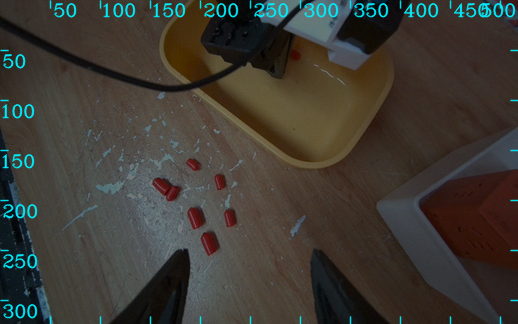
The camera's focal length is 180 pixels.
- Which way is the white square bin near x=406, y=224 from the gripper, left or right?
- right
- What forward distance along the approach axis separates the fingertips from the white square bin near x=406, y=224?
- 6.8 cm
